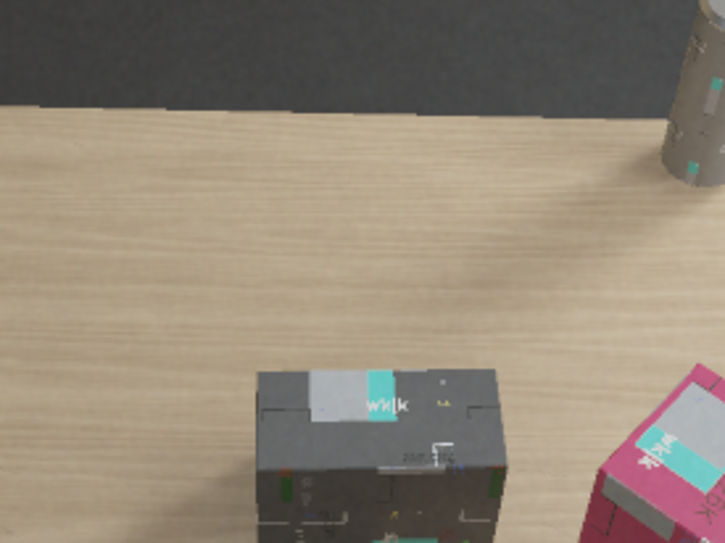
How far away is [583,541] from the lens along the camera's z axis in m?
0.606

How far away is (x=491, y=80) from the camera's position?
6.334 feet

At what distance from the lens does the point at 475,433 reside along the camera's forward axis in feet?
2.370

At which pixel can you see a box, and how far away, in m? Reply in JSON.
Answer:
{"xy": [378, 457], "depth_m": 0.711}

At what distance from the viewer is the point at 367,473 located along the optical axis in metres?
0.710

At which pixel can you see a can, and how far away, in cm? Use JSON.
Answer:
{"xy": [723, 83], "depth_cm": 87.7}

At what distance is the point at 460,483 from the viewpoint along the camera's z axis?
0.720 meters

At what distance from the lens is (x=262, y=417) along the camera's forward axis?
72.4 cm

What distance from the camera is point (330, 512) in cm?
73.5
